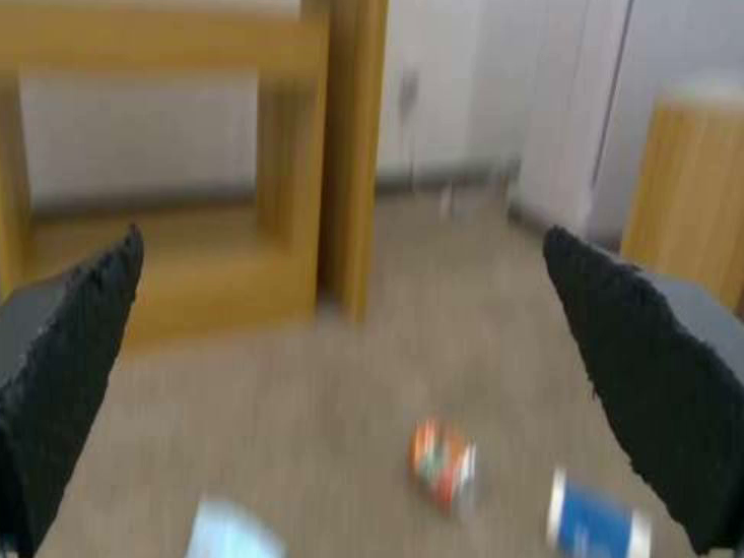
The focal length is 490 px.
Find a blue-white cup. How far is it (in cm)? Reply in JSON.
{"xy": [595, 523], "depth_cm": 61.9}
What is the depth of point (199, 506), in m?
0.653
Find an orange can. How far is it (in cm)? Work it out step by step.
Location: (443, 465)
Edges: (410, 466), (475, 466)
Size in pixels = 475 − 410 = 65 px
Real size ≈ 9.2 cm
Depth = focal length × real size ÷ size in pixels = 490 × 9.2 ÷ 65 = 69.4 cm
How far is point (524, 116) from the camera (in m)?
1.929
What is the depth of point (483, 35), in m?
1.762
